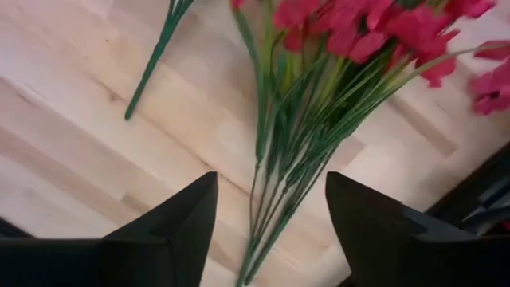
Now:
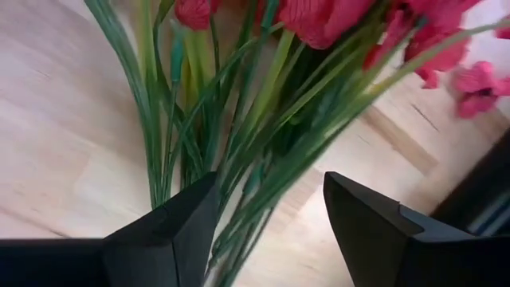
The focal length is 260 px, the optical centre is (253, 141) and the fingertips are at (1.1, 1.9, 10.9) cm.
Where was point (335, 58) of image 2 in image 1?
[369, 69]
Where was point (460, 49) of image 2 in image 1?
[451, 63]
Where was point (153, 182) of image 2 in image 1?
[258, 135]
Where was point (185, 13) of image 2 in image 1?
[288, 43]
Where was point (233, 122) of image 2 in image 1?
[308, 103]
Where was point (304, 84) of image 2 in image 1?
[350, 83]
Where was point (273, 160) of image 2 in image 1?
[329, 128]
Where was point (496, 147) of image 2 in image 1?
out of view
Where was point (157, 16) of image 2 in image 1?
[274, 42]
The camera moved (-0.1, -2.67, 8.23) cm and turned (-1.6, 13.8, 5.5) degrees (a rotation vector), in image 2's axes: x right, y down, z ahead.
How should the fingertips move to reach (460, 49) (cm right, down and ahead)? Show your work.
Same point in image 1: (451, 63)
Lens distortion: small
Corrected for the turn = (451, 63) rotated by (1.6, -13.8, -5.5) degrees = (360, 52)
Parallax in x = 360 - 460 = -100 px
Pixels from centre = 360 - 253 = 107 px
Depth = (focal length * move right - pixels from centre * move ahead) / parallax = (260 * (-0.1) - 107 * 8.23) / (-100) = (-26 - 880.61) / (-100) = -906.61 / (-100) = 9.1 cm
Right of the camera ≈ 7.4 cm
Down from the camera ≈ -3.2 cm
Offset = (right, down, depth) - fingertips = (7.4, -3.2, 9.1) - (1.1, 1.9, 10.9) = (6.3, -5.1, -1.8) cm
Between the fingers? no
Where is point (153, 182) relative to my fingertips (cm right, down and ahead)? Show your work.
Same point in image 1: (258, 135)
Lens distortion: small
Corrected for the turn = (258, 135) rotated by (1.6, -13.8, -5.5) degrees = (194, 130)
Parallax in y = 130 - 182 = -52 px
Pixels from centre = 130 - 141 = -11 px
Depth = (focal length * move down - pixels from centre * move ahead) / parallax = (260 * (-2.67) - (-11) * 8.23) / (-52) = (-694.2 - (-90.53)) / (-52) = -603.67 / (-52) = 11.6 cm
Right of the camera = (x - centre x) * depth / focal length = (153 - 253) * 11.6 / 260 = -4.5 cm
Down from the camera = (y - centre y) * depth / focal length = (182 - 141) * 11.6 / 260 = 1.8 cm
Offset = (right, down, depth) - fingertips = (-4.5, 1.8, 11.6) - (1.1, 1.9, 10.9) = (-5.6, -0.1, 0.7) cm
Between the fingers? no
